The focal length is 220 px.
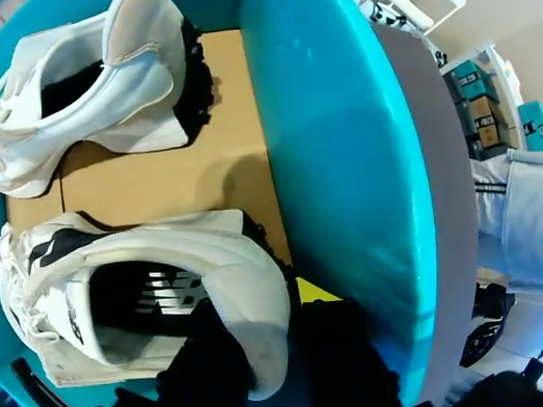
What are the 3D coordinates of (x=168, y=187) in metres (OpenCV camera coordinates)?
(-0.082, -0.012, 0.160)

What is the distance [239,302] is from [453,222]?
295mm

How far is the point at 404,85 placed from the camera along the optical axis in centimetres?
21.1

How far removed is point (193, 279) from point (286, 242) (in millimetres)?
81

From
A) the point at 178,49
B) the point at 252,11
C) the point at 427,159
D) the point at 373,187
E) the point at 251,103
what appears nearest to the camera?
the point at 373,187

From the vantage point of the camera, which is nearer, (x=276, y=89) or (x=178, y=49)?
(x=178, y=49)

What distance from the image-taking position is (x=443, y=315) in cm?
21.8

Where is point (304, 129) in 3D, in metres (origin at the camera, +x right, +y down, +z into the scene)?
(0.015, -0.034, 0.095)

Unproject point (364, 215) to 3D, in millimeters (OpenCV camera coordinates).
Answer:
(30, 4, 66)

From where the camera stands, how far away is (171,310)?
110 millimetres

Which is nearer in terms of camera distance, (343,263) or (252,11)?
(343,263)

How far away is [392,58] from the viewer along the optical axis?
0.211 m

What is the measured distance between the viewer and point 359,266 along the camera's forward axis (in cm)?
7.5

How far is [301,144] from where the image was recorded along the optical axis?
4.08 inches

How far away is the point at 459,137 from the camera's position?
0.230m

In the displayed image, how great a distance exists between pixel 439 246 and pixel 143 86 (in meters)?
0.326

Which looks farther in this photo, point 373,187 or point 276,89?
point 276,89

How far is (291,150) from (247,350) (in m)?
0.101

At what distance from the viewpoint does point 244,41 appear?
164 mm

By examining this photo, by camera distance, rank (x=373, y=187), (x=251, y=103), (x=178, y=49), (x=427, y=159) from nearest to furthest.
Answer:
(x=373, y=187), (x=178, y=49), (x=251, y=103), (x=427, y=159)

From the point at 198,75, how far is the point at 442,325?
0.427m

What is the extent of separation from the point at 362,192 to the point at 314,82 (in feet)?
0.152

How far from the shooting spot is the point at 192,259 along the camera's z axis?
0.079 metres
